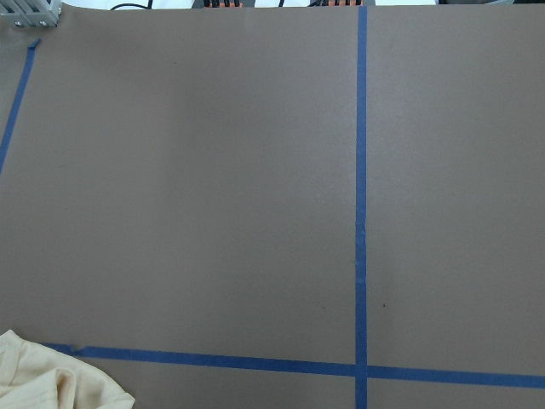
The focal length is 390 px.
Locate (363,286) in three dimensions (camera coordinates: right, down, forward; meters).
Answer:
(0.084, 0.078, 0.367)

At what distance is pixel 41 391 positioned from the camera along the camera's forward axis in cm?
35.9

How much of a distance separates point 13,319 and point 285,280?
0.270 m

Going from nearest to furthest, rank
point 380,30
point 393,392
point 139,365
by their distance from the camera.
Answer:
point 393,392 → point 139,365 → point 380,30

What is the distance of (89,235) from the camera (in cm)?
40.4

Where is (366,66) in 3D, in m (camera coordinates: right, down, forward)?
(0.104, -0.153, 0.441)

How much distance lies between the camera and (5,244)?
409 mm

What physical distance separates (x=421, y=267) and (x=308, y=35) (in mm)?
289

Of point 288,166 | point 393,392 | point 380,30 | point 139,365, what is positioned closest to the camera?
point 393,392

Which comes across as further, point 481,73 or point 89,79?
point 89,79

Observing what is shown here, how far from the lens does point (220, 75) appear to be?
45.3 centimetres

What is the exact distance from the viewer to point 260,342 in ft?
1.180

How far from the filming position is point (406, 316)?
1.170 ft

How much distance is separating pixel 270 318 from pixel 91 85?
338 mm

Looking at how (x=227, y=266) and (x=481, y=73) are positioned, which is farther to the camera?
(x=481, y=73)

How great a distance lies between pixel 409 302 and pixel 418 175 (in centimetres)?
12.6

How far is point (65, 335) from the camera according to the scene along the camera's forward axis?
14.78 inches

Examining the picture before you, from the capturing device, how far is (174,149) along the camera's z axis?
42.7 cm

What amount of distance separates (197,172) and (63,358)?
21.6 cm

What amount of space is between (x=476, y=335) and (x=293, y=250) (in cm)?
17.9

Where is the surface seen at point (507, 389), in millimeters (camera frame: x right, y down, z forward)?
(198, 158, 332)

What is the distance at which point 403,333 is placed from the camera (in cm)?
35.2

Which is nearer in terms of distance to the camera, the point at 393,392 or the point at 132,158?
the point at 393,392
